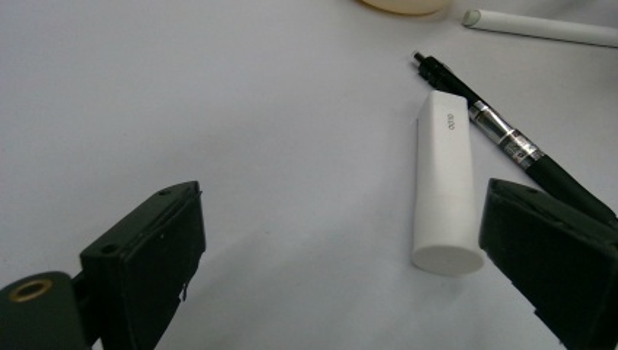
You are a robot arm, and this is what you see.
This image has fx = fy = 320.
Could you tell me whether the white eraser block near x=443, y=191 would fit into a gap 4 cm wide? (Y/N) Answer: Y
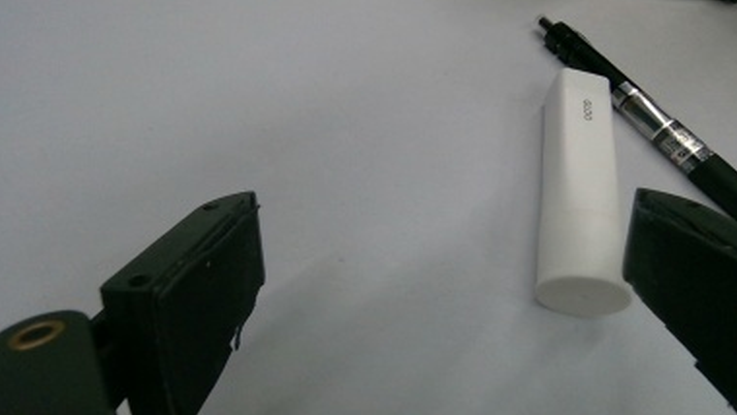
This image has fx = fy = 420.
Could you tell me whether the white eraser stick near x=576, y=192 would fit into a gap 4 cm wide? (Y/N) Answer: Y
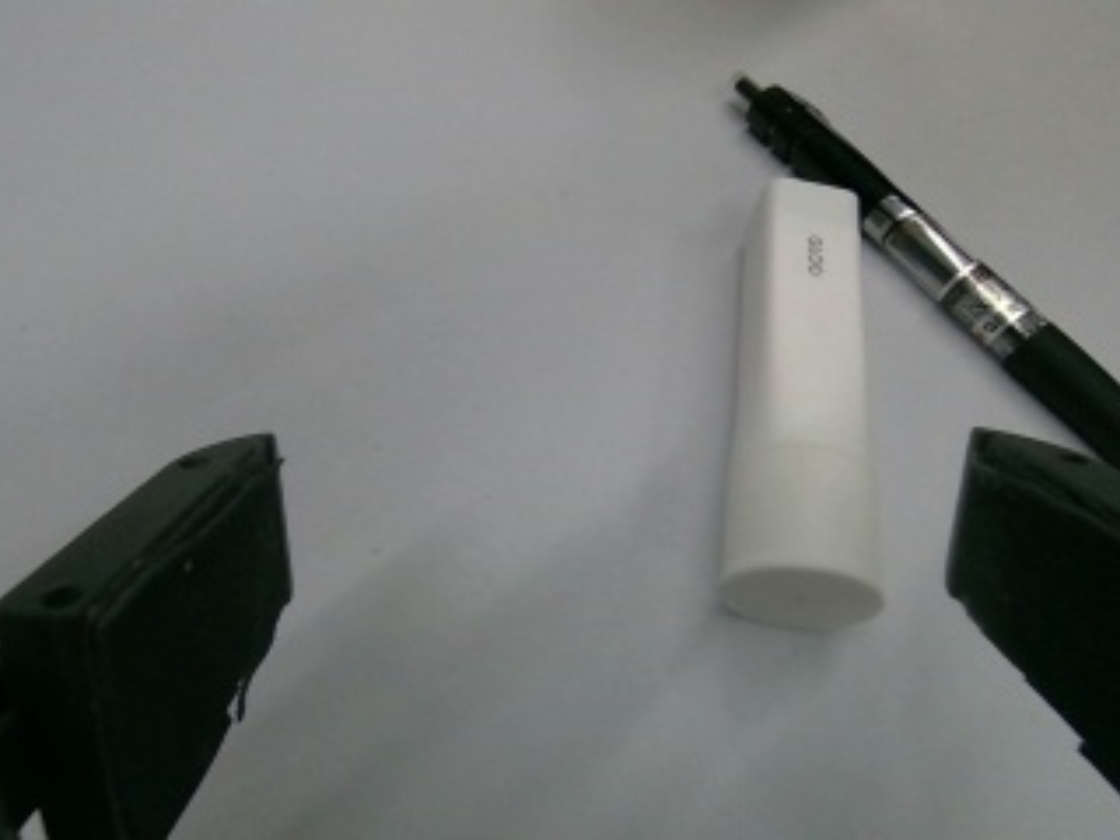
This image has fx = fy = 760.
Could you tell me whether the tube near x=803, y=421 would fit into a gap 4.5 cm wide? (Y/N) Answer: Y
